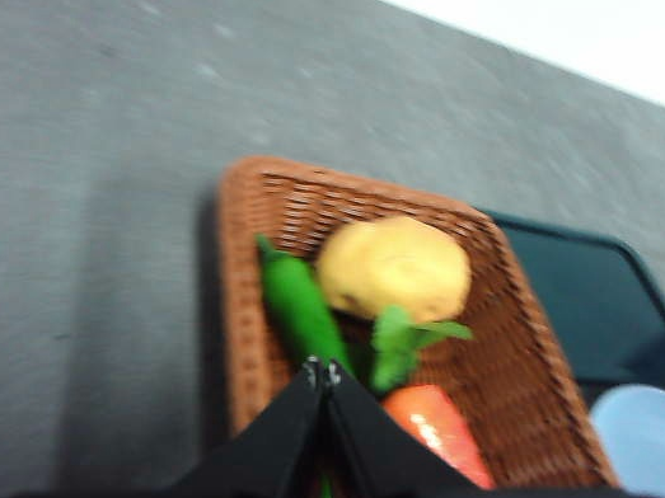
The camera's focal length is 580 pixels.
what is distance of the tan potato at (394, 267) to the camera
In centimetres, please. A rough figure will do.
31 centimetres, roughly.
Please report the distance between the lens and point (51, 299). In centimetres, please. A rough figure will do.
Approximately 29 centimetres.
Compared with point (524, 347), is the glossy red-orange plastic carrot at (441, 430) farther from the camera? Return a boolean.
false
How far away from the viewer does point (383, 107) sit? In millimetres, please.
Somewhere near 559 millimetres.
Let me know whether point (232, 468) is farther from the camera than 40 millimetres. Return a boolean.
true
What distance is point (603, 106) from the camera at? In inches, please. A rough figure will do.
33 inches, roughly.
